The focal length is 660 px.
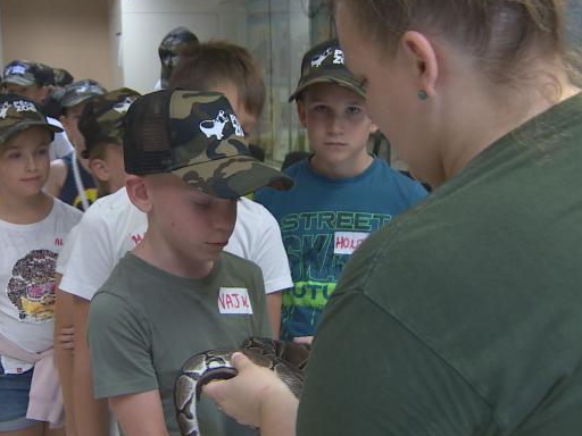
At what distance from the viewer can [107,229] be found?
1801 millimetres

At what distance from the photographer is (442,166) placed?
0.88 meters

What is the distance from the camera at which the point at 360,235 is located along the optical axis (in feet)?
7.08

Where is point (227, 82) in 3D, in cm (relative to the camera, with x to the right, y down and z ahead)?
(-20, -44, 213)

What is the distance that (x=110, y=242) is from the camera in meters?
1.79

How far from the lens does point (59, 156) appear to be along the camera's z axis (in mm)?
4275

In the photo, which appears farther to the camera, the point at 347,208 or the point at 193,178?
the point at 347,208

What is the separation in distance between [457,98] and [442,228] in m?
0.19

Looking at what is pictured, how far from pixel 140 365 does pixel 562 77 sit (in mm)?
938

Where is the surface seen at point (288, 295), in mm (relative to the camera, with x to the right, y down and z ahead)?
(-10, 252, 2146)

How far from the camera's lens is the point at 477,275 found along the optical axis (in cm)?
68

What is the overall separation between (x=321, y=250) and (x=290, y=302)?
7.7 inches

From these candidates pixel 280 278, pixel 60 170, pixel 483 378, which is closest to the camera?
pixel 483 378

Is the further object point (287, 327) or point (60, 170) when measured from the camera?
point (60, 170)

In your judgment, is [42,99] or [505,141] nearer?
[505,141]

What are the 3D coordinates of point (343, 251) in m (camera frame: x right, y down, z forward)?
(0.17, 0.11, 2.15)

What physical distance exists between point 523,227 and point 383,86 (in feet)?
0.91

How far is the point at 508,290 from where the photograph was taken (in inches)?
26.5

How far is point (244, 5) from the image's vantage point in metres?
6.42

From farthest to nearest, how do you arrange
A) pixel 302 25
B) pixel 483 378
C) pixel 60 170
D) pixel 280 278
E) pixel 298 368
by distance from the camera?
pixel 302 25
pixel 60 170
pixel 280 278
pixel 298 368
pixel 483 378

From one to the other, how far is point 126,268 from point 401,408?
2.90 feet

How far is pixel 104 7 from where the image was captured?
938 cm

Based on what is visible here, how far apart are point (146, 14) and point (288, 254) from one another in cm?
573
